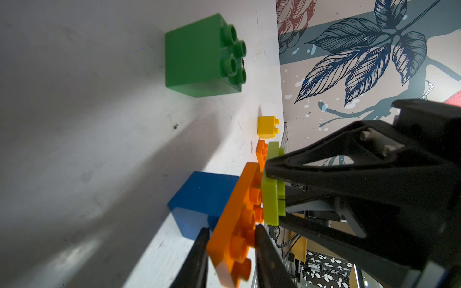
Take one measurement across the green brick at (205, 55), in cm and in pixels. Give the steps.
Physical size ≈ 4.8 cm
Endpoints: (165, 55), (245, 55)
Size in the image = 245 - 165 = 80 px
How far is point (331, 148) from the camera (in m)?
0.111
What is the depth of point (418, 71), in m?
0.459
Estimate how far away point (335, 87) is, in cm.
55.0
